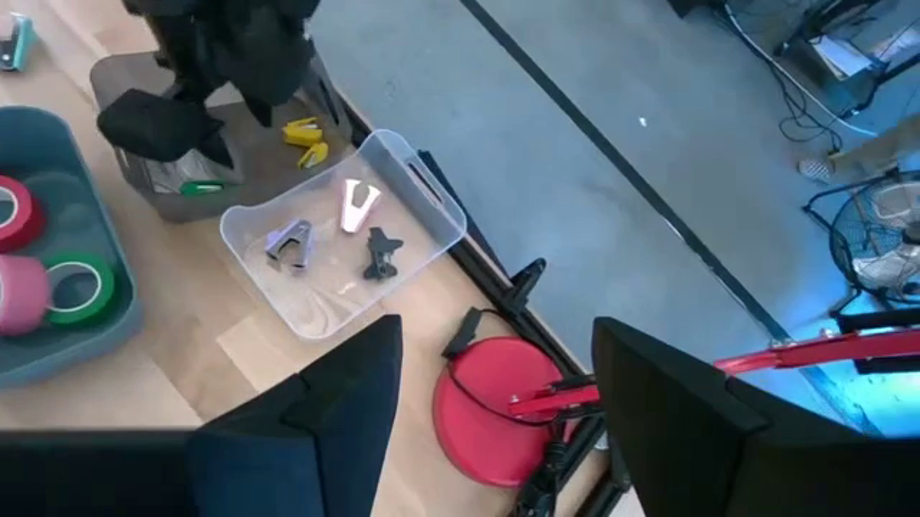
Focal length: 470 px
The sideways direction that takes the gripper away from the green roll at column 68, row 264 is right.
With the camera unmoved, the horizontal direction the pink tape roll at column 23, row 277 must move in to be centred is right.
